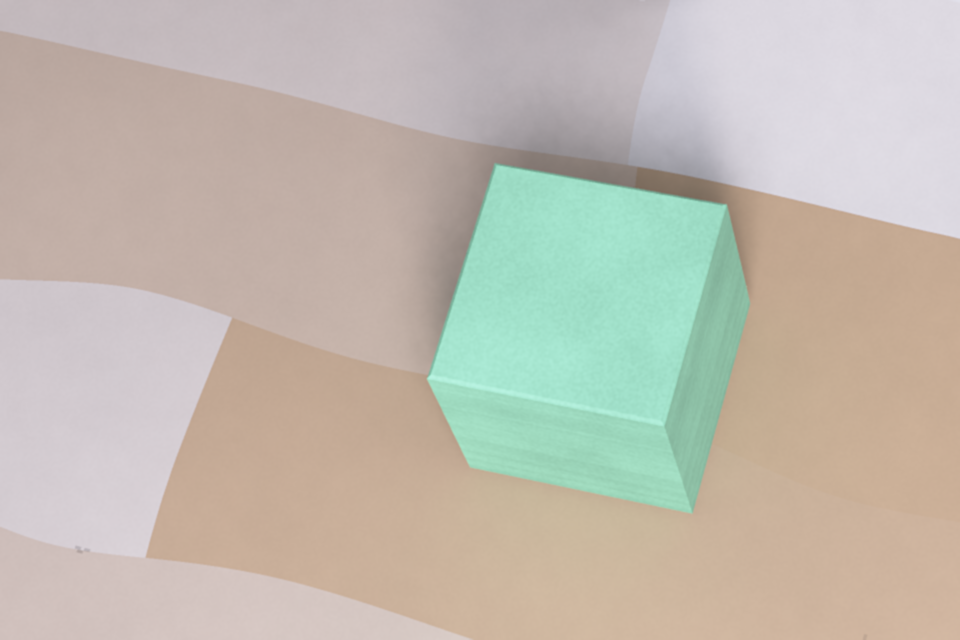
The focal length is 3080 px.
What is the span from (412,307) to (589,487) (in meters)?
0.058

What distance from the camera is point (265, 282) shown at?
2.148 ft

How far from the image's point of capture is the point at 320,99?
2.201 ft

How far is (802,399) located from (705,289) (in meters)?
0.047

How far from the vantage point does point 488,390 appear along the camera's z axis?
0.583m

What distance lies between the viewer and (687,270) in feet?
1.922

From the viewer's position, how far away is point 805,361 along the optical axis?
625 millimetres

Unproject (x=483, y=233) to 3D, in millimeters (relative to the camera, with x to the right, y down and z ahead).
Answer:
(1, -17, 597)

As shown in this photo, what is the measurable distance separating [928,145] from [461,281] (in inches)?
4.38

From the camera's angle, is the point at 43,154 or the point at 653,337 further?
the point at 43,154

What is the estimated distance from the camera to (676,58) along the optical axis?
2.163 ft

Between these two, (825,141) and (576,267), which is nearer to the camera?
(576,267)

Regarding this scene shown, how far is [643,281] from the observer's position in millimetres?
586

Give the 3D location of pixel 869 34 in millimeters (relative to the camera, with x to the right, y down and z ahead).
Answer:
(83, -61, 653)

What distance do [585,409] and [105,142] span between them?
152 mm

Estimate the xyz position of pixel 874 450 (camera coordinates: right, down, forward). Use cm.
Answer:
(7.9, 2.6, 61.4)

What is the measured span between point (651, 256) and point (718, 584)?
6.9 centimetres

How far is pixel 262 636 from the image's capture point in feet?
2.038

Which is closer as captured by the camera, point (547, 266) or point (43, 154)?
point (547, 266)

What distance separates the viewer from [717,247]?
590 mm

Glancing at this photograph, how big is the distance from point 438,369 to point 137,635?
0.092 m
